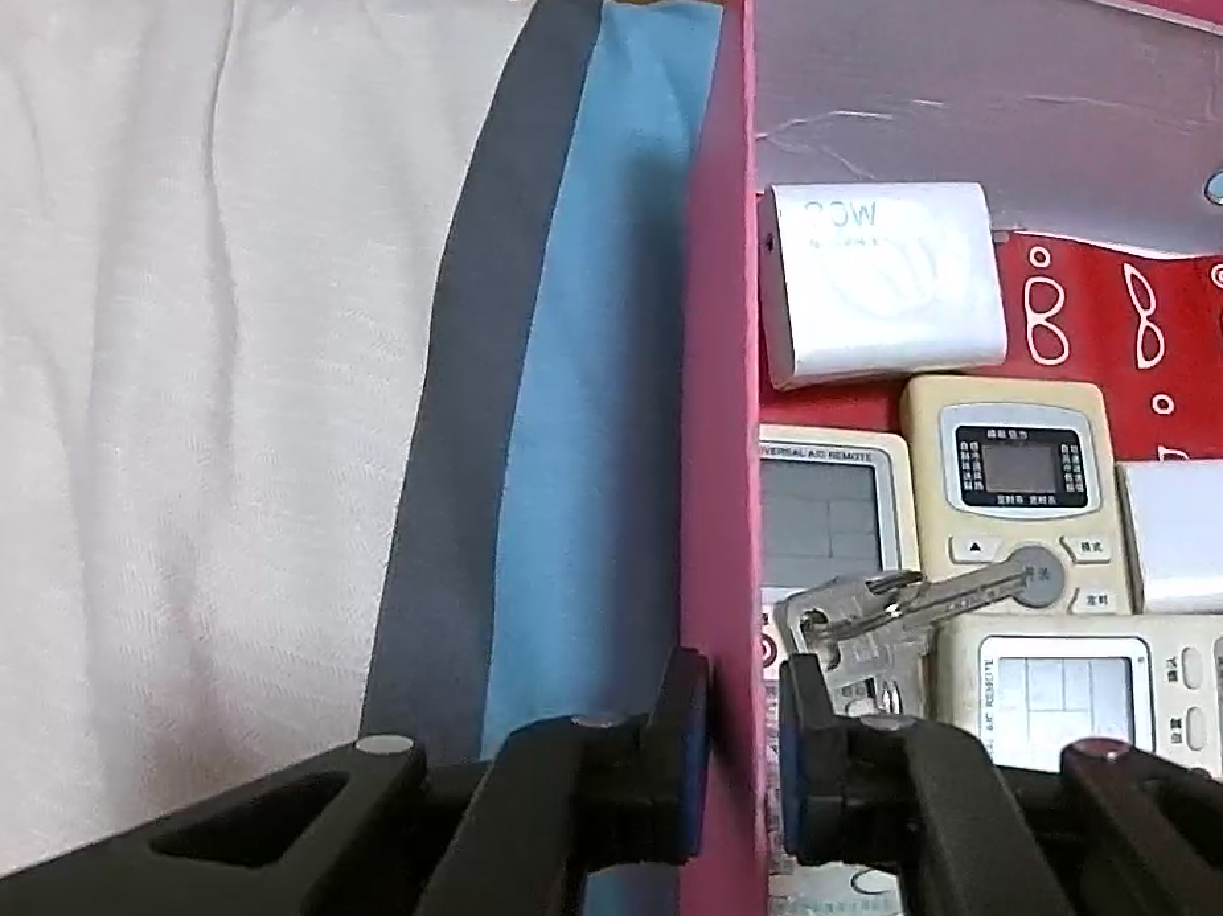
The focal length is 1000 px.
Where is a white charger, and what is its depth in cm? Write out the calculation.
Location: (870, 278)
Opposite edges: (868, 185), (890, 376)
Apparent size = √((890 - 868)² + (376 - 185)²) = 192 px
Actual size ≈ 5.0 cm
Distance = focal length × actual size / apparent size = 1000 × 5.0 / 192 = 26.0 cm
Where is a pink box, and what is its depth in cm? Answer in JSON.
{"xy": [1083, 81], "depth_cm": 24.2}
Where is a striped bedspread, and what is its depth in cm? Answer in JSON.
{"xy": [180, 386], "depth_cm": 23.9}
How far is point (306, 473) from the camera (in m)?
0.236
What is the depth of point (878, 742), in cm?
10.0
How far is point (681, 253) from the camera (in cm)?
28.5
